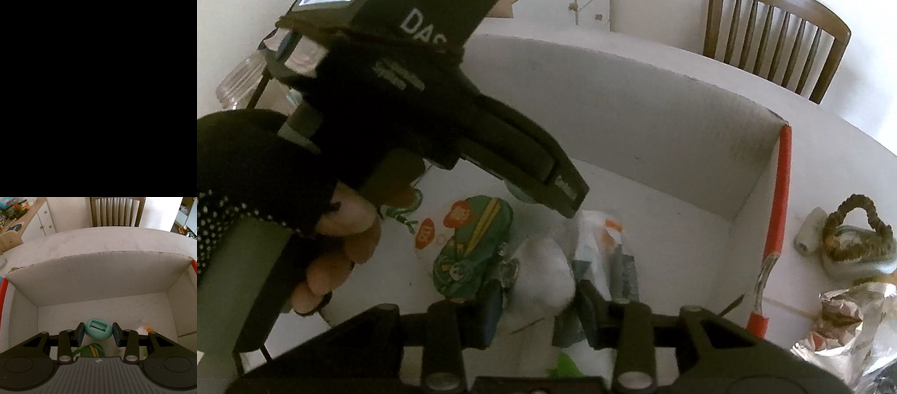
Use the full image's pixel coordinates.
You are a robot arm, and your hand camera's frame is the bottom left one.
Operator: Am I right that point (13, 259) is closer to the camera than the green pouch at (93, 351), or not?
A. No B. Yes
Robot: A.
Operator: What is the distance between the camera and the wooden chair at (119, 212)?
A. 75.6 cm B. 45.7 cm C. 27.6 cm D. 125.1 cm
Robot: A.
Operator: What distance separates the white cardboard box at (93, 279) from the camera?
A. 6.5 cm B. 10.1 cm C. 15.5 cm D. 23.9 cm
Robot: C.
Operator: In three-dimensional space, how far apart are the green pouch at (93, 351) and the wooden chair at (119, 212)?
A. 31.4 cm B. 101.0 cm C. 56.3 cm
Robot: B.
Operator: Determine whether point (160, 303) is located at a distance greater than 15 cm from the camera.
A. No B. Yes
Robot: B.
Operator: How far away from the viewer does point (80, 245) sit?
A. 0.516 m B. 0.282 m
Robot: B.
